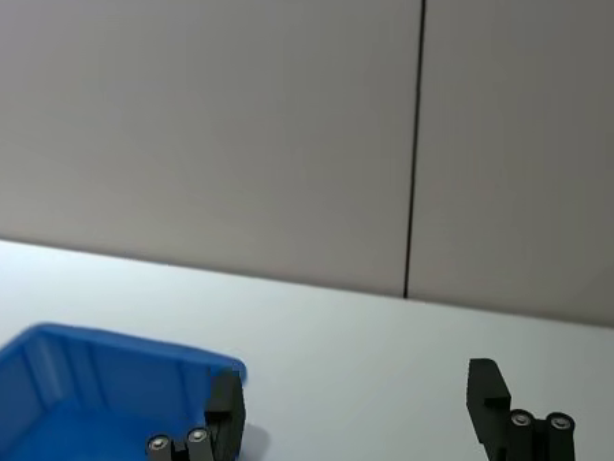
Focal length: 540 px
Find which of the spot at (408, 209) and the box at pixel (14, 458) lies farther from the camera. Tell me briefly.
The spot at (408, 209).

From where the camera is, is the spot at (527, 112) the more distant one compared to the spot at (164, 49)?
no

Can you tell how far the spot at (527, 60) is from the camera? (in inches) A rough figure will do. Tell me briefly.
Somewhere near 17 inches.

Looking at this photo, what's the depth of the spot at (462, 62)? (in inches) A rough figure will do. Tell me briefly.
Looks like 18 inches.

